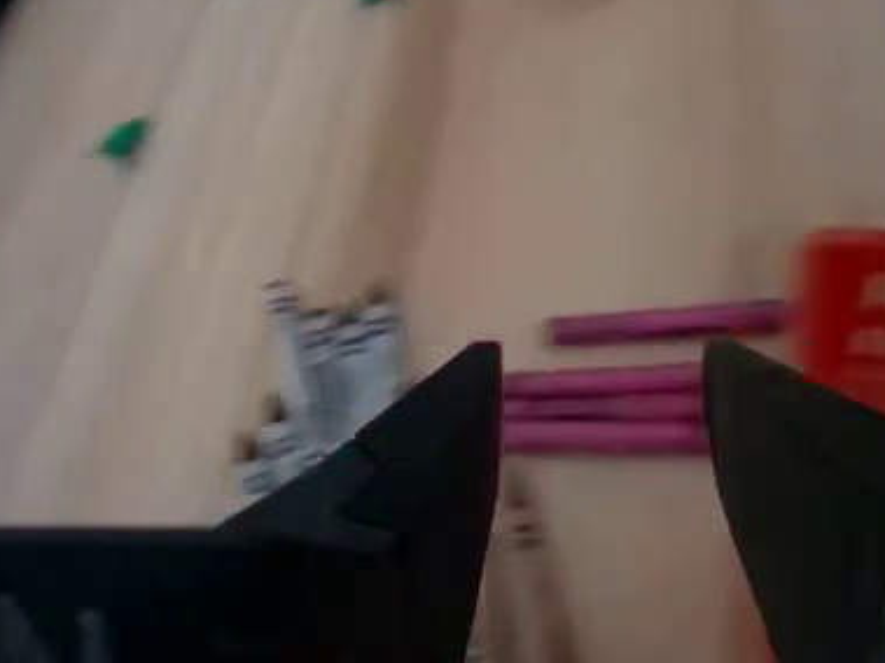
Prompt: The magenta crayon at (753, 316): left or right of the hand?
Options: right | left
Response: right

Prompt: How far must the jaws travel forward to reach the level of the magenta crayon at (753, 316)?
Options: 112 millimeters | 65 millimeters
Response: 112 millimeters

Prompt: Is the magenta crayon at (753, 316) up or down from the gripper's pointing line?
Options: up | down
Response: down

